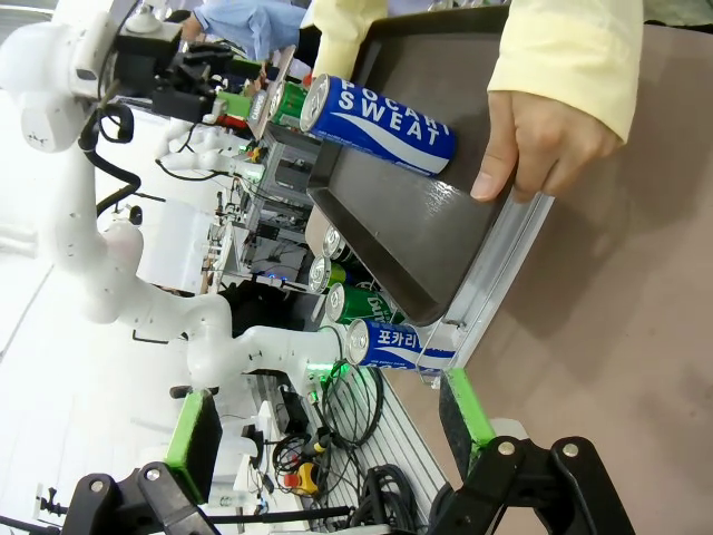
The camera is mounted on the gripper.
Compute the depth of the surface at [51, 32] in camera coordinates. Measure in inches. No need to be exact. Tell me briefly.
Around 11 inches.
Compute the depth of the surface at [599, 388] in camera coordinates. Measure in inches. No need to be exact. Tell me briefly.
Around 13 inches.
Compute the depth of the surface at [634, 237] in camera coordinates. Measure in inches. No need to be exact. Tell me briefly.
Around 13 inches.
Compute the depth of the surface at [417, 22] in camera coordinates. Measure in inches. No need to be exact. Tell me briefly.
Around 17 inches.
